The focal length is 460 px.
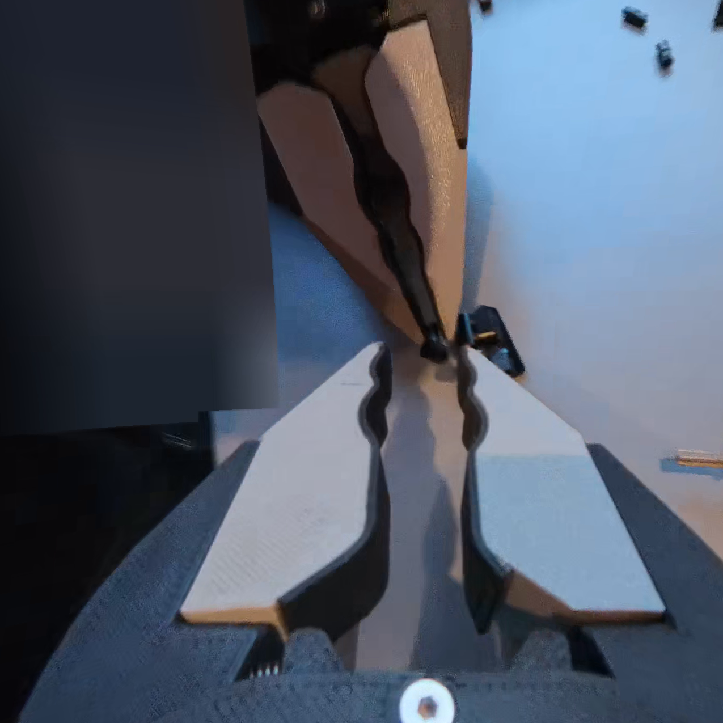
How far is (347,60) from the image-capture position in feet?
0.559

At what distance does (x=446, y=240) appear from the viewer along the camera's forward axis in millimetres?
160

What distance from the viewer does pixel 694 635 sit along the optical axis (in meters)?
0.052

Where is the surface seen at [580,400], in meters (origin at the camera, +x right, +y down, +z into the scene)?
(0.082, 0.015, 0.158)

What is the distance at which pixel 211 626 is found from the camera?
0.208ft

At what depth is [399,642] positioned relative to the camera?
0.144 metres

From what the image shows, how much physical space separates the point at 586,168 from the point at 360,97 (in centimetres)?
11.3

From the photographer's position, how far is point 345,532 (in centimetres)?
7.4

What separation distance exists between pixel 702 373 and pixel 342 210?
138 mm

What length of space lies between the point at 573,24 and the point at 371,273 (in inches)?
8.96

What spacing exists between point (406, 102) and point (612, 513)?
0.143 m

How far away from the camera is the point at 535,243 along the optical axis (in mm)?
202

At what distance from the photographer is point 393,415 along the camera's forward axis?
189mm

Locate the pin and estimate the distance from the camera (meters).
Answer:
[434, 349], 0.162 meters

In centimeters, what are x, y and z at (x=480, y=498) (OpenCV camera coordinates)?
(2.2, 2.5, 7.8)
